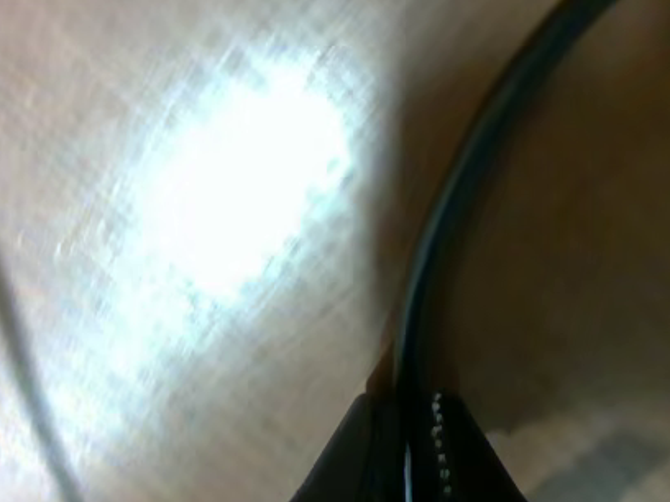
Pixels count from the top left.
> How far away from the viewer does the spot at pixel (46, 253) sit? Roughly is fine.
~4 inches
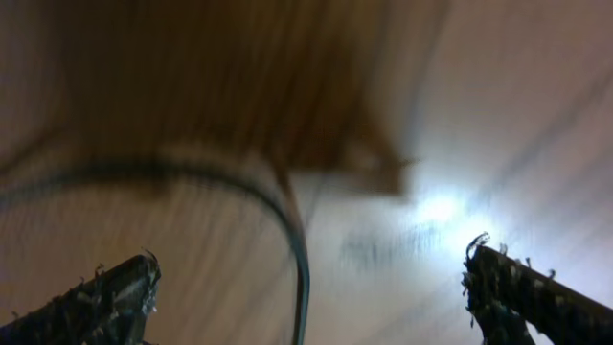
> How far away from the viewer does the spot at pixel (341, 106) sit? Roughly is fine.
~4 inches
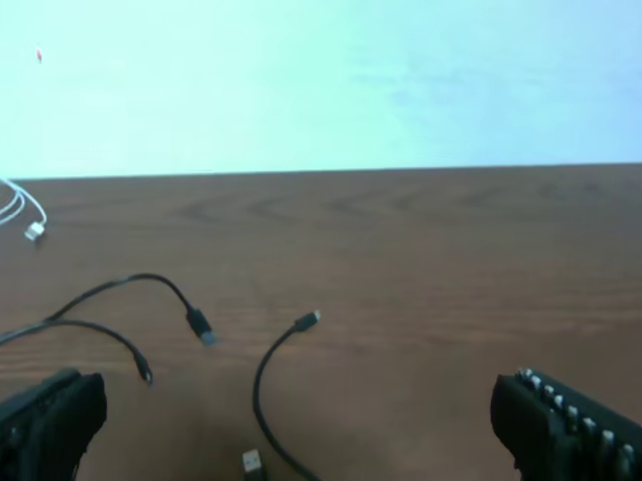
> How far away from the viewer does the spot at pixel (563, 261) sit? Roughly is fine.
~21 inches
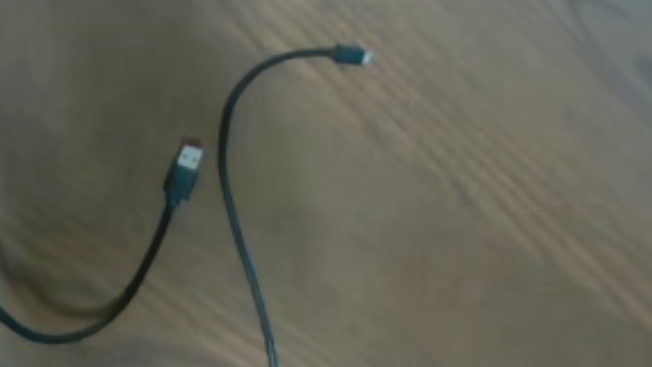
> How far away from the viewer does the spot at pixel (441, 142) sit? Roughly is fine.
~21 inches
